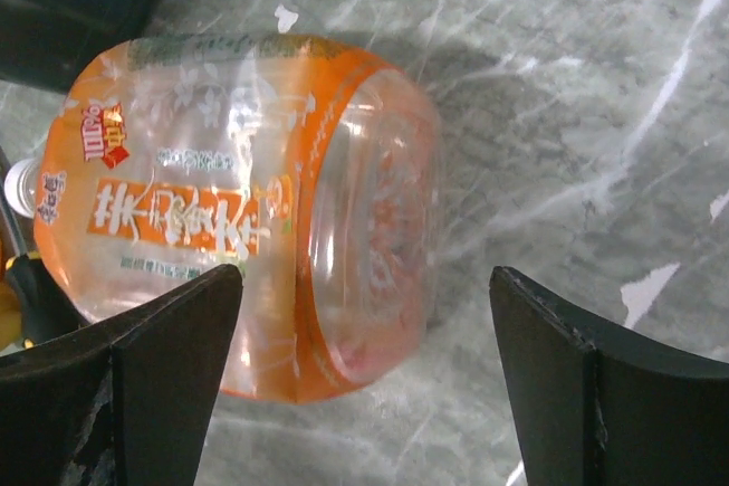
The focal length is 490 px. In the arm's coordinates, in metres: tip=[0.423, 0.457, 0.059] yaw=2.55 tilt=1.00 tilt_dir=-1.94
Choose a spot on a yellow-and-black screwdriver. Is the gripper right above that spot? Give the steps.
Yellow-and-black screwdriver: at (50, 318)
Spot straight below the gripper: (365, 276)
Error right in the picture ≈ -0.164 m
Error up in the picture ≈ -0.023 m
Picture right, in the arm's axes = (cos(yaw), sin(yaw)) = (cos(2.55), sin(2.55)) = (-0.830, 0.558)
Picture up, in the arm's axes = (-sin(yaw), cos(yaw)) = (-0.558, -0.830)
Move = error right * picture right + error up * picture up = -0.164 * (-0.830, 0.558) + (-0.023) * (-0.558, -0.830) = (0.149, -0.072) m
Target = tip + move = (0.423, 0.457) + (0.149, -0.072) = (0.572, 0.385) m
Length of the move = sqrt(0.149^2 + (-0.072)^2) = 0.165 m
Lined up (within 0.02 m)? 0.165 >= 0.02, so no
